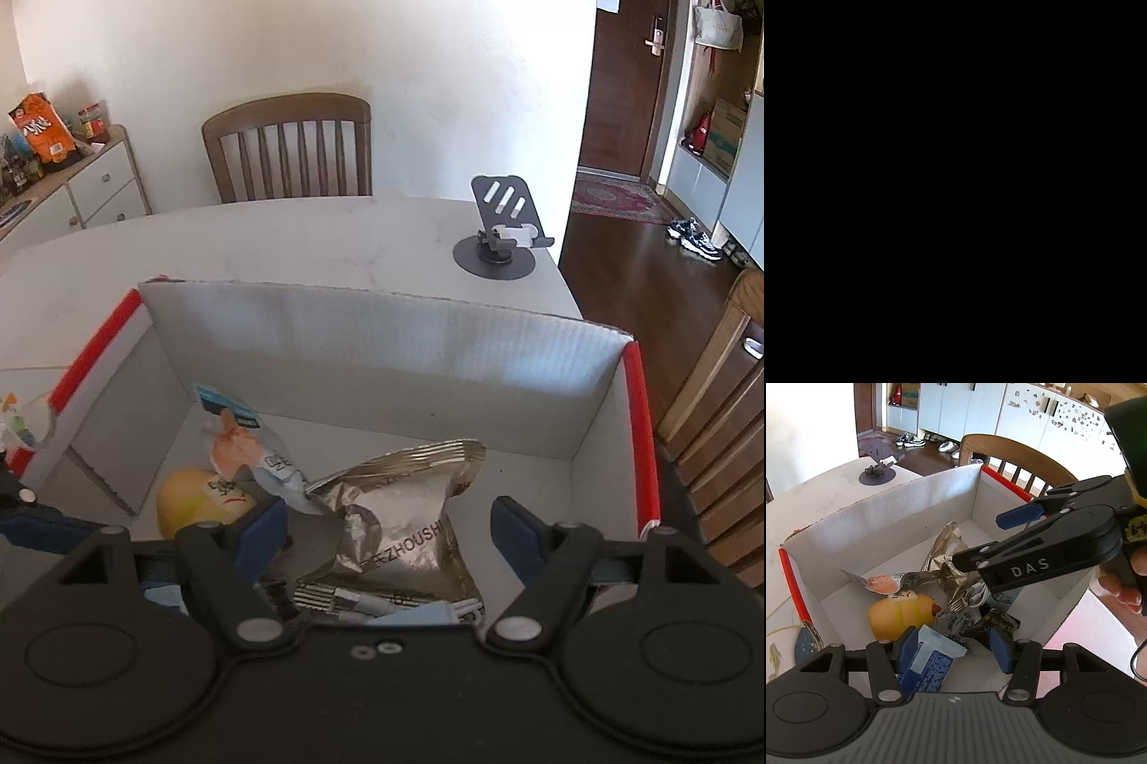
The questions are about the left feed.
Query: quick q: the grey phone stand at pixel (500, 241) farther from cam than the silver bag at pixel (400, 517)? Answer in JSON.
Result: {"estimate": true}
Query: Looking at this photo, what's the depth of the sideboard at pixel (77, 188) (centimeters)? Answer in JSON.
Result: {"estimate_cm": 84.1}
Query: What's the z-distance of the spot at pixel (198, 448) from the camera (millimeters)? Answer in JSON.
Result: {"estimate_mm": 282}
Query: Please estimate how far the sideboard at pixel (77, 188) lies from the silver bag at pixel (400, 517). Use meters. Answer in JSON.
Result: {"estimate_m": 1.170}
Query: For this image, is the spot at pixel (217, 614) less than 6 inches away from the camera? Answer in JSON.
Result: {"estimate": true}
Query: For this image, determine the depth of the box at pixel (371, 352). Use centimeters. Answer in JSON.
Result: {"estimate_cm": 23.2}
